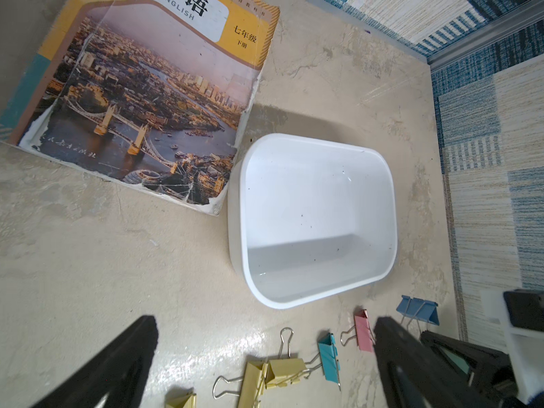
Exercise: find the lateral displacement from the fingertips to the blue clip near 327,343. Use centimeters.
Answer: Looks like 8.7 cm to the right.
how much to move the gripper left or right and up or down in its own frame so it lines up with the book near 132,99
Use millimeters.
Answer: Shift 122 mm to the left and 69 mm up.
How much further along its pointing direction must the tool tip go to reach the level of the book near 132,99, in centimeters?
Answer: It's 16.1 cm.
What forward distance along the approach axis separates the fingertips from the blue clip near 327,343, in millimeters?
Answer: 143 mm from the fingertips.
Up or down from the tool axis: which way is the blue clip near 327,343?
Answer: Move down.
